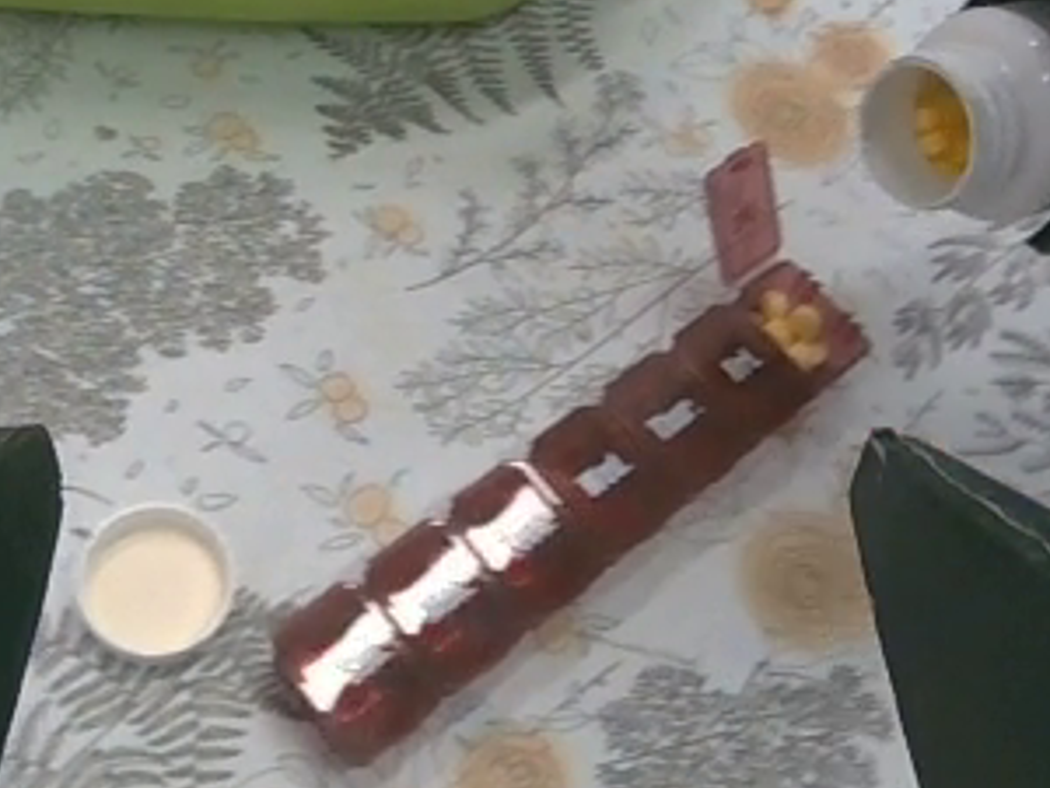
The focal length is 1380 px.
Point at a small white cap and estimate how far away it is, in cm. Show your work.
Location: (159, 565)
Endpoints: (78, 583), (232, 583)
Size in pixels = 232 - 78 = 154 px
Real size ≈ 3.9 cm
Distance from the camera = focal length × real size / size in pixels = 1380 × 3.9 / 154 = 34.9 cm
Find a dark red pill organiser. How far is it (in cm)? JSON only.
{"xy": [376, 653], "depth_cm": 33.5}
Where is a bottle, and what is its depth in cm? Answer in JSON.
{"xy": [1023, 96], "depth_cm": 30.0}
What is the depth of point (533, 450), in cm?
37.2
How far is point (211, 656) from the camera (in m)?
0.350
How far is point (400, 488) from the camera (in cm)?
38.3
